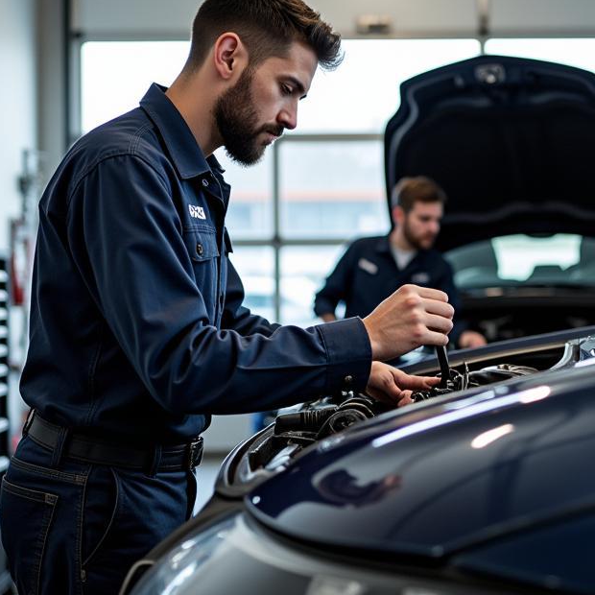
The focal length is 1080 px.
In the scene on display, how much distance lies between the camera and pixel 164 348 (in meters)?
1.23

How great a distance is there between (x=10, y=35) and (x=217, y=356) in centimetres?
620

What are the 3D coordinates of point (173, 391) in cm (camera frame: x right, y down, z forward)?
(-14, 11, 123)

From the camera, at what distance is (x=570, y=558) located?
636mm

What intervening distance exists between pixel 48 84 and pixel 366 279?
415 cm

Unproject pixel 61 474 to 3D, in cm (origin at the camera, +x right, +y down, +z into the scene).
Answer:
(-30, 23, 141)

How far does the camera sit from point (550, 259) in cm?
379

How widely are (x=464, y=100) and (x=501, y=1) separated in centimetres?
453

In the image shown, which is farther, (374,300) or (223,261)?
(374,300)

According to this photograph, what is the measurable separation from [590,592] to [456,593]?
82 millimetres

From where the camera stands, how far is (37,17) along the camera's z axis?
7689 mm

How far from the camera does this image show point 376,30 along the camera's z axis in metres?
7.58

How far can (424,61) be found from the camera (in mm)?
7674

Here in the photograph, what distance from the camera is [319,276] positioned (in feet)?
25.4

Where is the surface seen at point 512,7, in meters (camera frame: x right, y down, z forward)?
(1.53, -2.06, 7.56)

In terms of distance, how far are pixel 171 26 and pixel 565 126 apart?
486 cm

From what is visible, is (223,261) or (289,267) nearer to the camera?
(223,261)

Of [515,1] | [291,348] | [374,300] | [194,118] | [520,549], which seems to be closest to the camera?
[520,549]

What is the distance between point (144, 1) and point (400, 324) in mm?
6817

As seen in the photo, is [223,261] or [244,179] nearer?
[223,261]

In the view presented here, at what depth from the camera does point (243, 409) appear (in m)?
1.34

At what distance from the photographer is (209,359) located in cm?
123

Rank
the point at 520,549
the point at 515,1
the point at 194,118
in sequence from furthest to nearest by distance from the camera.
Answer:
the point at 515,1, the point at 194,118, the point at 520,549
